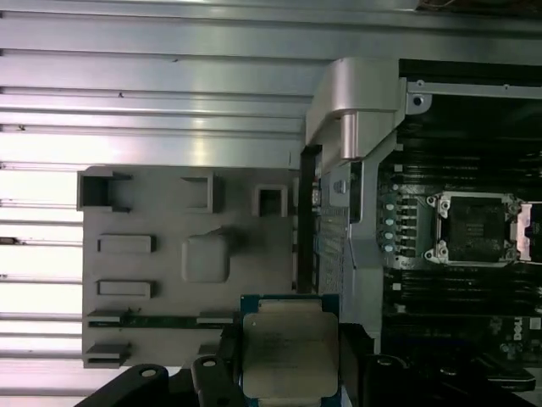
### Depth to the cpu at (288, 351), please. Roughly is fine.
About 6 in.

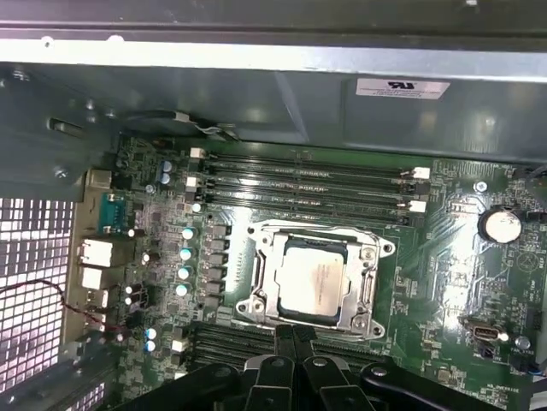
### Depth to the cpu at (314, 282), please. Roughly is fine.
About 9 in.

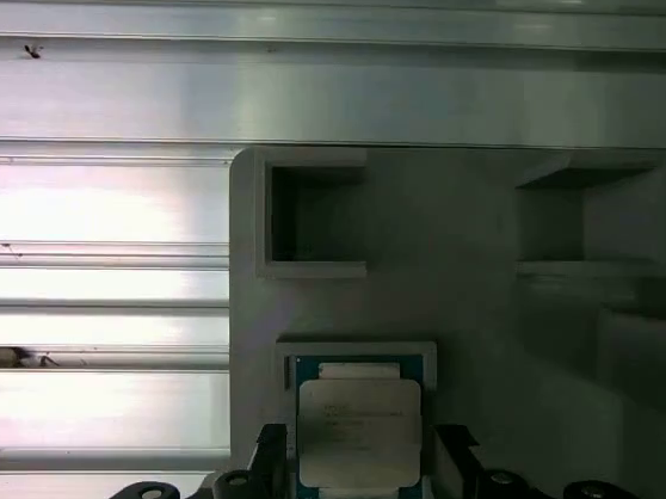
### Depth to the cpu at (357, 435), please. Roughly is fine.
About 6 in.

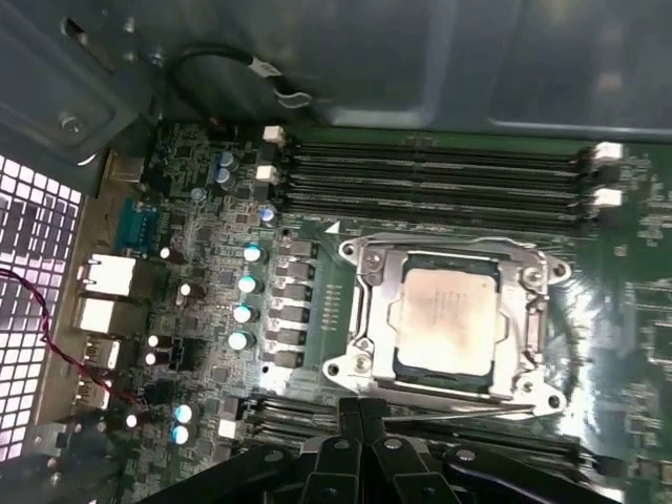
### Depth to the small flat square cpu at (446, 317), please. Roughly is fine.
About 7 in.

